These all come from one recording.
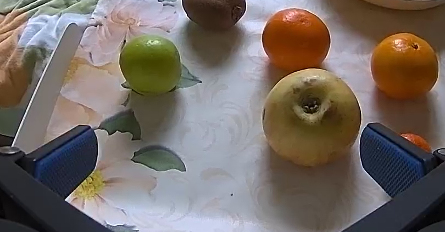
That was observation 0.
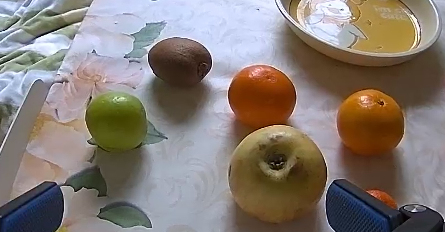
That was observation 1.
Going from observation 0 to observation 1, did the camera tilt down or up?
Up.
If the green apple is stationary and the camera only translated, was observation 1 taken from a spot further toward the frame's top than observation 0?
Yes.
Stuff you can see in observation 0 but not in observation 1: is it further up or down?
Down.
